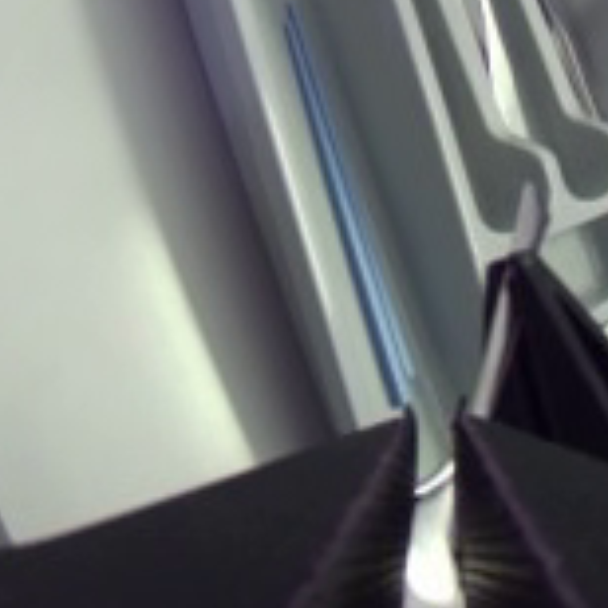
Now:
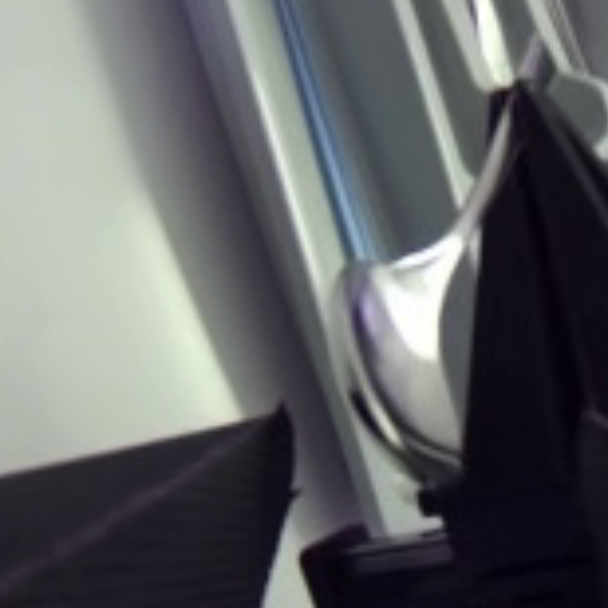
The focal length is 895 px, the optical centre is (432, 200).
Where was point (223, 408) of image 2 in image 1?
[237, 456]
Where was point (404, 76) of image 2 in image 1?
[420, 122]
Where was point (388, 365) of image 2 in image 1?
moved
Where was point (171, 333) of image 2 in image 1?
[185, 383]
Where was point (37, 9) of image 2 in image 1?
[51, 54]
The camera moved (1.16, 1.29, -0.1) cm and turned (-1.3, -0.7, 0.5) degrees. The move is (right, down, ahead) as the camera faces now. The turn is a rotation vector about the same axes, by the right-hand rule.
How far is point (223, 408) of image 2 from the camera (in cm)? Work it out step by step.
Same point in image 1: (237, 456)
Lens distortion: too large to triangulate
Depth ≈ 33.5 cm
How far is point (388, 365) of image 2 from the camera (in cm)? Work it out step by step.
Same point in image 1: it moved, so can't triangulate
Depth ≈ 16.3 cm
